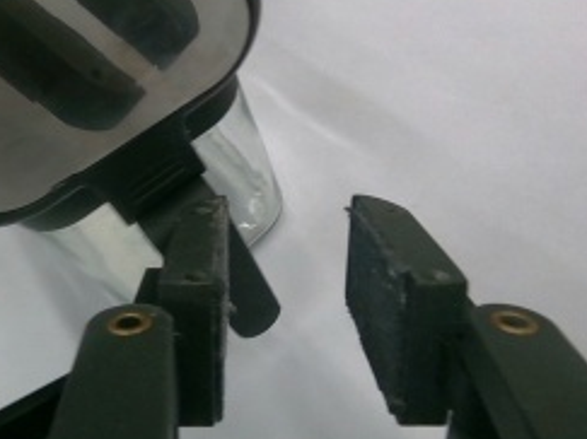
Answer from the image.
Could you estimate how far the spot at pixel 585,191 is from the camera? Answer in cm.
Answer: From where the picture was taken, the spot at pixel 585,191 is about 18.0 centimetres away.
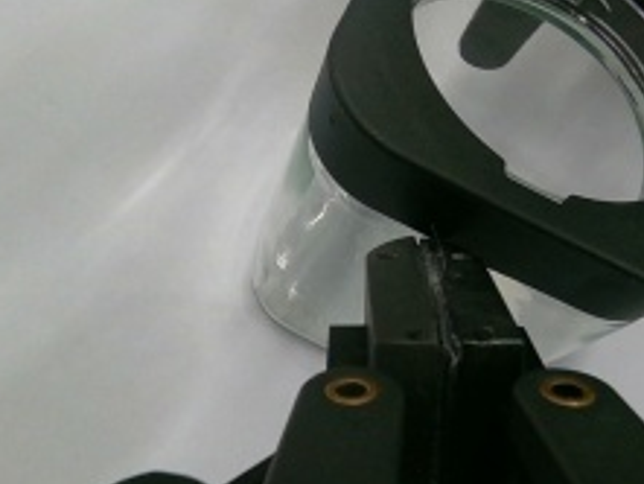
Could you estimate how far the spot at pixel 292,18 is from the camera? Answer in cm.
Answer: From where the picture was taken, the spot at pixel 292,18 is about 21.0 centimetres away.
